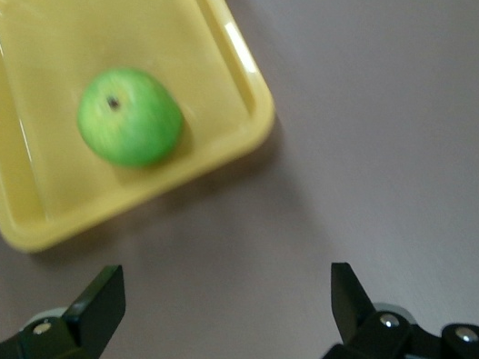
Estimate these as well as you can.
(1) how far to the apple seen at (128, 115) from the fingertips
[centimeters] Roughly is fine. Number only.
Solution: 14
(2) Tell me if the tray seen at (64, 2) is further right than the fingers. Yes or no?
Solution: No
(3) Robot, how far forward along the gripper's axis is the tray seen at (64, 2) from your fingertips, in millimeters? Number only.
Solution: 234
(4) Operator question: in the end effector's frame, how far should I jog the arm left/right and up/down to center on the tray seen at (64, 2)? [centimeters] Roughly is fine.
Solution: left by 19 / up by 18
